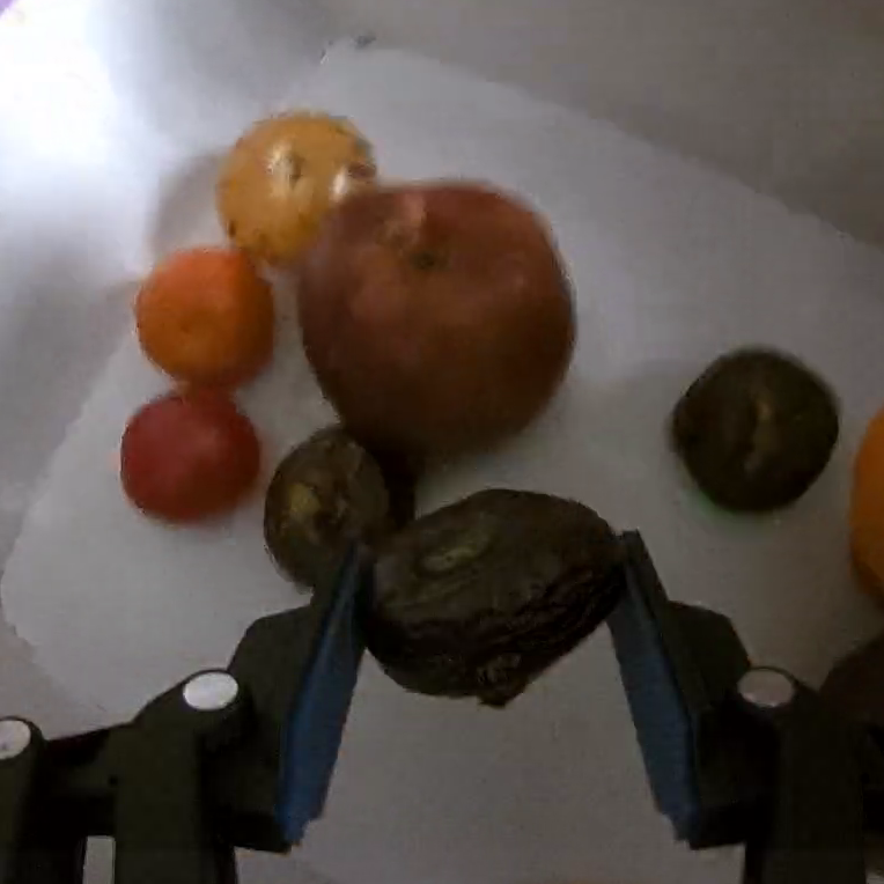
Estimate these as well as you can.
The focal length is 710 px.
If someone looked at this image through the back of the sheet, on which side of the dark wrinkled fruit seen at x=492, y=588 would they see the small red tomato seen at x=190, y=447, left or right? right
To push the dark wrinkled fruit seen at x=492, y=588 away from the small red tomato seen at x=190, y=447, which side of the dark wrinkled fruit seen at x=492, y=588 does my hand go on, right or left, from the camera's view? left
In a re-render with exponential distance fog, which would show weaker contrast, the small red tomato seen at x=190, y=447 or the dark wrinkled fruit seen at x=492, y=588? the small red tomato
